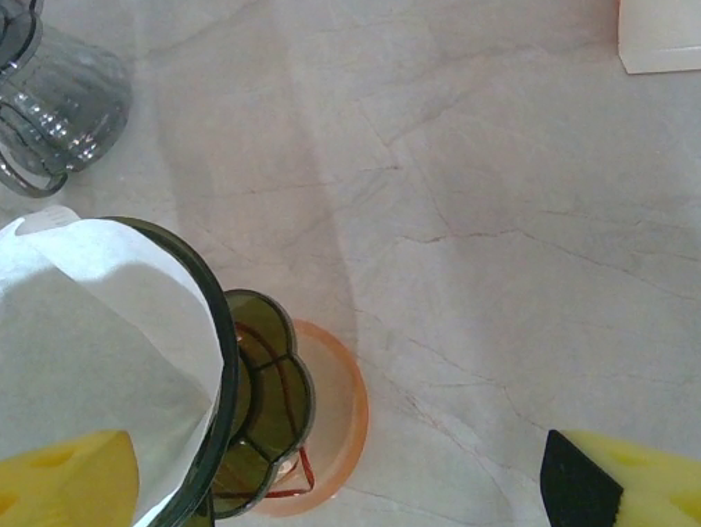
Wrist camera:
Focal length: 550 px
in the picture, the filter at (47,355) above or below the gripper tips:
Above.
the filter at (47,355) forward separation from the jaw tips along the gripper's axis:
3.3 inches.
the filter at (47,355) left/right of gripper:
Left.
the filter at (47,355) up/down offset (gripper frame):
Down by 1.7 inches.
